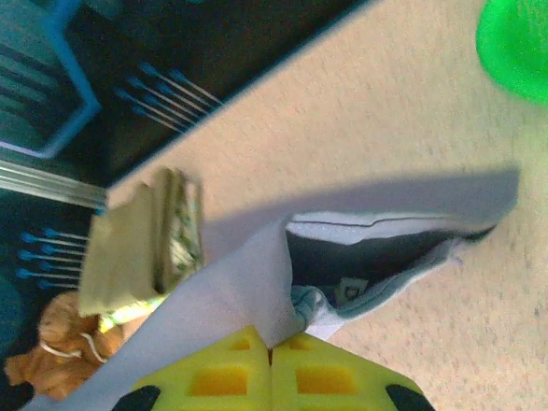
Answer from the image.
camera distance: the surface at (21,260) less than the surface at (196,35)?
no
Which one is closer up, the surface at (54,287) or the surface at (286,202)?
surface at (286,202)
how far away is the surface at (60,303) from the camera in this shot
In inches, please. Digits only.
25.8
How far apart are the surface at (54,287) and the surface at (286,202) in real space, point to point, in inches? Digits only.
22.1
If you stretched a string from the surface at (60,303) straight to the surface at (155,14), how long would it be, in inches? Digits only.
20.6
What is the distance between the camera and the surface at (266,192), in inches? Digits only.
19.5
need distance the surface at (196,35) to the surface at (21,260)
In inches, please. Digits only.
22.0
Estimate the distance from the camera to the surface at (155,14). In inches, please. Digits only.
18.2
